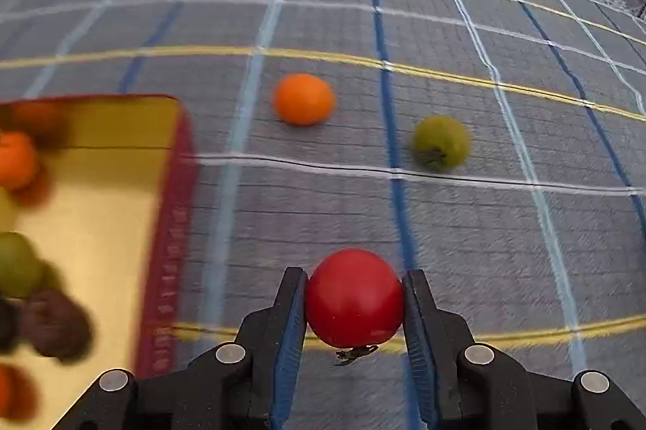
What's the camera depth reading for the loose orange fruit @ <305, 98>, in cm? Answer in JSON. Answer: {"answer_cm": 24.6}
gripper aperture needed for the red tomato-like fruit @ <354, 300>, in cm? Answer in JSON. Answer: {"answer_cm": 2.9}
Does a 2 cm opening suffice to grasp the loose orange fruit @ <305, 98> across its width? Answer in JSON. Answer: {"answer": false}
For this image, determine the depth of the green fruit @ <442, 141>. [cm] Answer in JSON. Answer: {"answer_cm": 23.6}
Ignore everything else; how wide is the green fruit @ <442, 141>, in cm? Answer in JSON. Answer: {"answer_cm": 4.0}
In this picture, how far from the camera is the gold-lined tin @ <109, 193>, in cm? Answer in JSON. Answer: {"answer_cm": 20.9}
